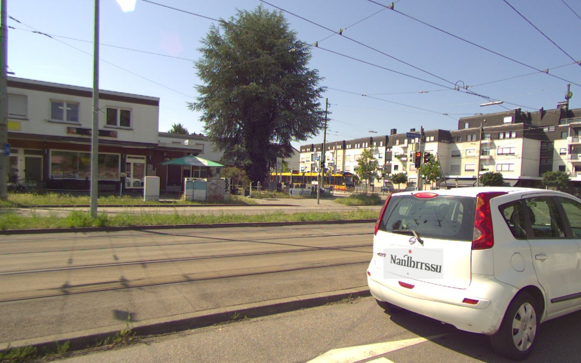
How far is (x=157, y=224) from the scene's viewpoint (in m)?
10.1

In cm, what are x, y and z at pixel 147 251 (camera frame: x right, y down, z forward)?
(-281, 132, 699)

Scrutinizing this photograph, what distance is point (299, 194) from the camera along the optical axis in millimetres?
30962

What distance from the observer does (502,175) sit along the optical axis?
64.1 metres

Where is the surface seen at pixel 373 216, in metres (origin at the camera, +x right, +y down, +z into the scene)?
(1.02, 0.42, 4.43)

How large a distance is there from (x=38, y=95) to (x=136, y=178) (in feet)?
36.0

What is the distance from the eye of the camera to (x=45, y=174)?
24746mm

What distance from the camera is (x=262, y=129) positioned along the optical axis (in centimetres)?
3793

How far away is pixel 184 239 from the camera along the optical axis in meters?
8.56

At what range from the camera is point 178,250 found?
7.13 m

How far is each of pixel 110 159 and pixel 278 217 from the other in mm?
31060

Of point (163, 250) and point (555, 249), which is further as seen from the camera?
point (163, 250)

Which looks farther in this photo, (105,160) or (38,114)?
(105,160)

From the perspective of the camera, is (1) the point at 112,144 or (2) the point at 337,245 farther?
(1) the point at 112,144

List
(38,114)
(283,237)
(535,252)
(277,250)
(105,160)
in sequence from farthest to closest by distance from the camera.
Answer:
1. (105,160)
2. (38,114)
3. (283,237)
4. (277,250)
5. (535,252)

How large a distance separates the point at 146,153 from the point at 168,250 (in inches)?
914

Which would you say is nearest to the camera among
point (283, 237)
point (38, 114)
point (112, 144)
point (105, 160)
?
point (283, 237)

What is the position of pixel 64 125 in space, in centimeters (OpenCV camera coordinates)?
(-1496, -358, 2359)

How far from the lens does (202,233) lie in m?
9.34

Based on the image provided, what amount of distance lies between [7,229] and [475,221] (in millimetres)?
9769

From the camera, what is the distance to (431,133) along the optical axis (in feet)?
241

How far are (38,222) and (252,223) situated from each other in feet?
18.9

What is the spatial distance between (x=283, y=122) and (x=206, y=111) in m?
9.35
